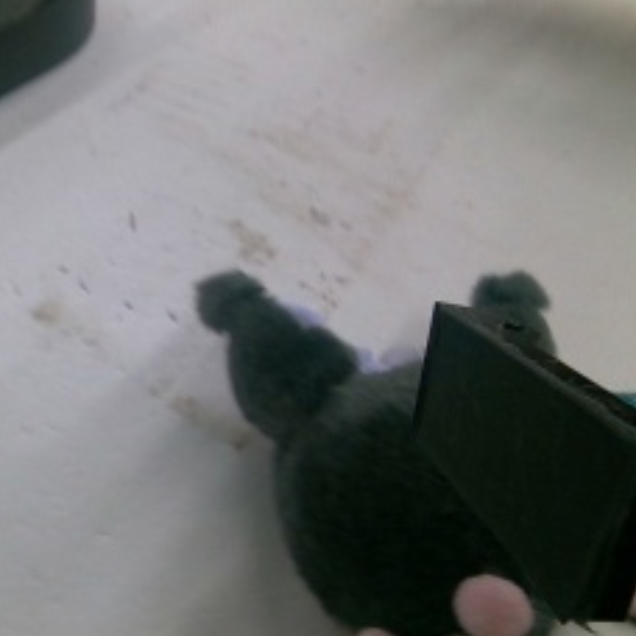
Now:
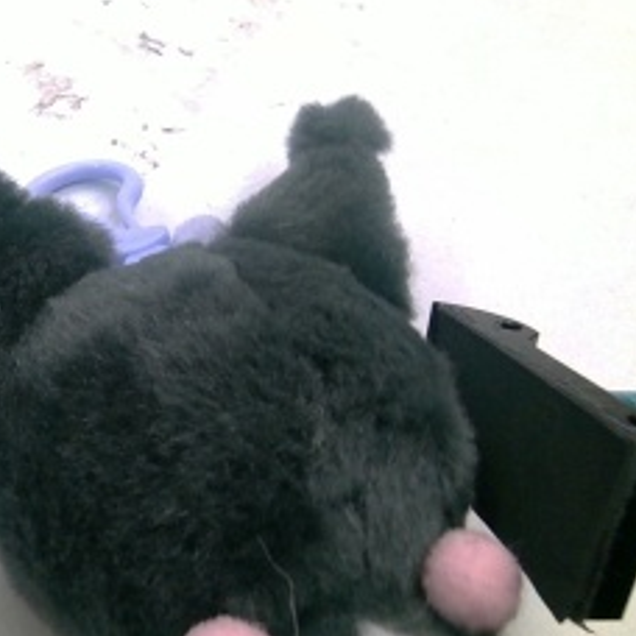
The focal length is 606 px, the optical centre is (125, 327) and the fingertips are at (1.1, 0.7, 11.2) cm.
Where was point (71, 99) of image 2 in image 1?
[266, 250]
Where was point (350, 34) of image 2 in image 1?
[463, 223]
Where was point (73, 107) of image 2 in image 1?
[269, 257]
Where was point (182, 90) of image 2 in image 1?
[347, 252]
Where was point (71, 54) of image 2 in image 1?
[261, 218]
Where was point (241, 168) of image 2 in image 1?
[398, 312]
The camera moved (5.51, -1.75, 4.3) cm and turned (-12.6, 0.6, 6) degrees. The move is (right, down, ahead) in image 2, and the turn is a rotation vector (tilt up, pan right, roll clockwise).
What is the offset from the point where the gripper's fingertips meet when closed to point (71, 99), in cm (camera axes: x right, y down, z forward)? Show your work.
In image 1: (266, 250)
Lens distortion: small
With the camera's turn undone = (266, 250) rotated by (12.6, -0.6, -6) degrees = (251, 94)
Shift in x = 251 − 71 = 180 px
Pixels from centre = 251 − 125 = 126 px
Depth = (focal length × move right − pixels from centre × move ahead) ÷ shift = (606 × 5.51 − 126 × 4.3) ÷ 180 = (3339.06 − 541.8) ÷ 180 = 2797.26 ÷ 180 = 15.5 cm
Right of the camera = (x − centre x) × depth ÷ focal length = (71 − 125) × 15.5 ÷ 606 = -1.4 cm
Down from the camera = (y − centre y) × depth ÷ focal length = (99 − 327) × 15.5 ÷ 606 = -5.8 cm
From the fingertips = (right, down, depth) − fingertips = (-1.4, -5.8, 15.5) − (1.1, 0.7, 11.2) = (-2.5, -6.5, 4.3) cm
Between the fingers? no
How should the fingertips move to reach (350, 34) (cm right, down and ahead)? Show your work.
In image 1: (463, 223)
Lens distortion: small
With the camera's turn undone = (463, 223) rotated by (12.6, -0.6, -6) degrees = (458, 41)
Shift in x = 458 − 350 = 108 px
Pixels from centre = 458 − 125 = 333 px
Depth = (focal length × move right − pixels from centre × move ahead) ÷ shift = (606 × 5.51 − 333 × 4.3) ÷ 108 = (3339.06 − 1431.9) ÷ 108 = 1907.16 ÷ 108 = 17.7 cm
Right of the camera = (x − centre x) × depth ÷ focal length = (350 − 125) × 17.7 ÷ 606 = 6.6 cm
Down from the camera = (y − centre y) × depth ÷ focal length = (34 − 327) × 17.7 ÷ 606 = -8.6 cm
From the fingertips = (right, down, depth) − fingertips = (6.6, -8.6, 17.7) − (1.1, 0.7, 11.2) = (5.5, -9.3, 6.5) cm
Between the fingers? no
